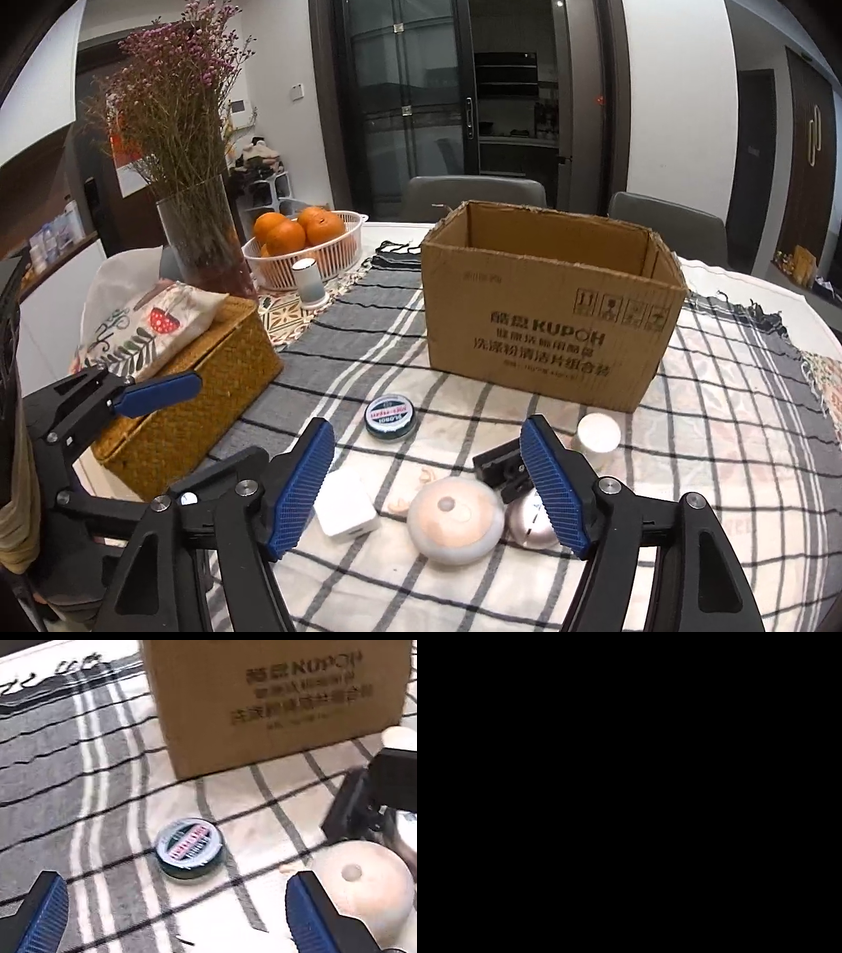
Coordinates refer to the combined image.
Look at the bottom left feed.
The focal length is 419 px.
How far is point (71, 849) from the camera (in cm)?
32.2
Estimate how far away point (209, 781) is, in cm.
35.8
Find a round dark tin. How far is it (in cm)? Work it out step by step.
Location: (190, 848)
Edges: (158, 862), (221, 834)
Apparent size = sqrt((221 - 158)^2 + (862 - 834)^2) = 69 px
Real size: about 4.8 cm
Distance = focal length * real size / apparent size = 419 * 4.8 / 69 = 29.1 cm
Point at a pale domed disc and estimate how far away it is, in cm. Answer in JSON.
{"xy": [365, 888], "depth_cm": 21.7}
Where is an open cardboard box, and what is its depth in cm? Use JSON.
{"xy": [277, 663], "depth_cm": 30.2}
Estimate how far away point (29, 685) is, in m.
0.58
